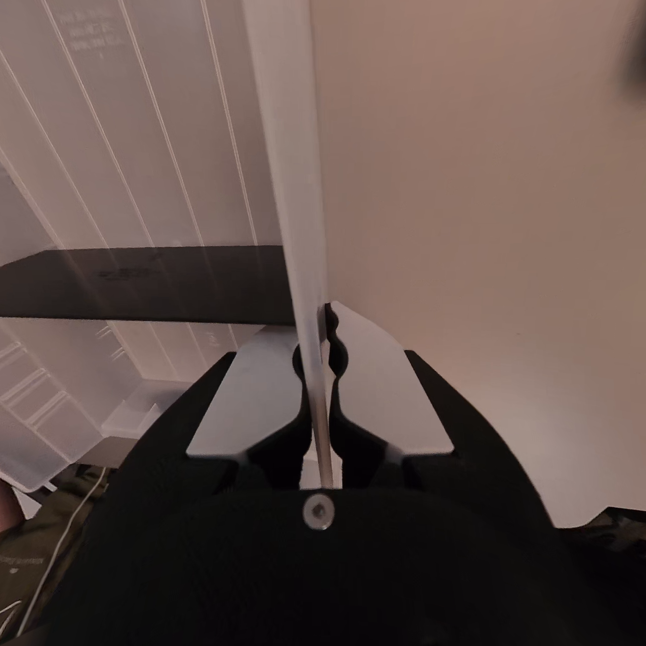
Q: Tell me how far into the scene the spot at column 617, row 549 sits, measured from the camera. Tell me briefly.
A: The depth is 137.2 centimeters.
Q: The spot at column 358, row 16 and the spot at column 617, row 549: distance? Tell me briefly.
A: My estimate is 232.1 centimeters.
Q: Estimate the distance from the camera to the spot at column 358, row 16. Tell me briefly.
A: Maybe 10.2 centimeters.
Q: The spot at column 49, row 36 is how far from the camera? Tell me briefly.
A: It's roughly 11.9 centimeters from the lens.
